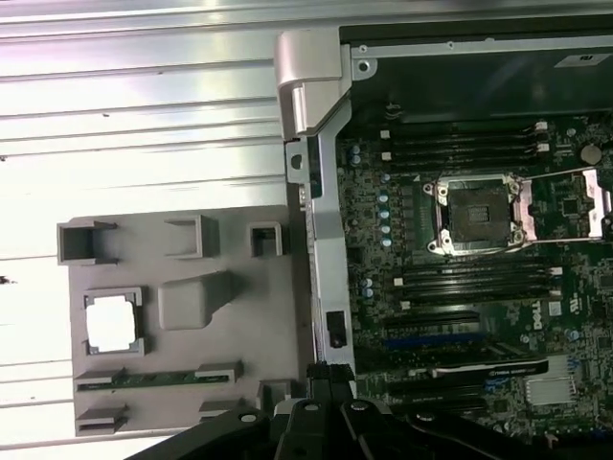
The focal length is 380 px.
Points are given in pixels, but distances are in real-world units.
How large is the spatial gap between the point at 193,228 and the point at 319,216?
0.187 metres

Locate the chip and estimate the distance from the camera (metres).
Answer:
(109,323), 0.348 metres

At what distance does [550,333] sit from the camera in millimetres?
359

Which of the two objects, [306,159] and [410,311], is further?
[410,311]

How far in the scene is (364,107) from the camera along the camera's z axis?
316 millimetres

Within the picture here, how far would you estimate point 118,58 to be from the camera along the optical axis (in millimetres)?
379

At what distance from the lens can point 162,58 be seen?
0.380 meters

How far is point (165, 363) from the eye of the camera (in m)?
0.362

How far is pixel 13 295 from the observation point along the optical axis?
36.8 centimetres

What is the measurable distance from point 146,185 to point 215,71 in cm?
13.5

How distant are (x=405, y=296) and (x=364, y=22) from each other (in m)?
0.280

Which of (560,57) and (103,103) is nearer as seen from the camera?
(560,57)

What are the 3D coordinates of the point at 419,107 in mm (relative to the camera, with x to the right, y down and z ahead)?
(98, -110, 327)

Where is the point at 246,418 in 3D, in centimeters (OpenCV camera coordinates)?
(-1.7, 5.2, 10.7)

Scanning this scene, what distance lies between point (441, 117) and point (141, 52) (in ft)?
1.000

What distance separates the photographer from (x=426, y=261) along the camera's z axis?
359 millimetres

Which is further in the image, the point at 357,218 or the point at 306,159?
the point at 357,218

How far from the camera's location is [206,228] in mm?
344
